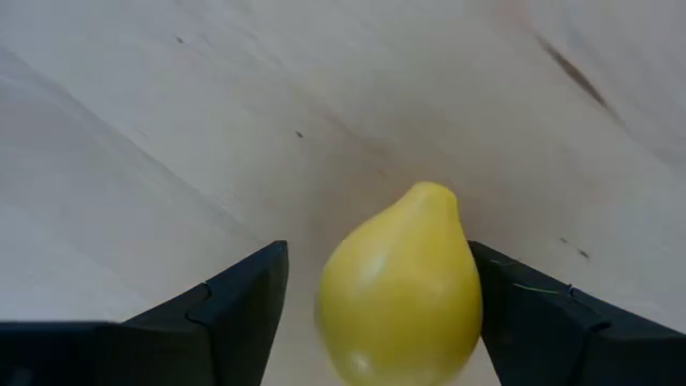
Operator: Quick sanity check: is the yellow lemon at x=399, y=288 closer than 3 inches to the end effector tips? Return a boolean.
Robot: true
